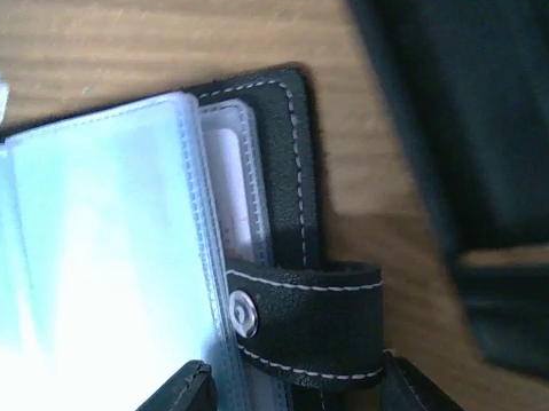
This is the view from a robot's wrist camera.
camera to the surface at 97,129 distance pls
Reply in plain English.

It's about 10 centimeters away.

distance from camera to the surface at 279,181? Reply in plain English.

That's 9 centimeters.

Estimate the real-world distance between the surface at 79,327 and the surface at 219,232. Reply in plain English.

~5 centimeters

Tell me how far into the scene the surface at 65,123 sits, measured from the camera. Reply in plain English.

Close to 11 centimeters.

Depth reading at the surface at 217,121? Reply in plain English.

Roughly 10 centimeters from the viewpoint.

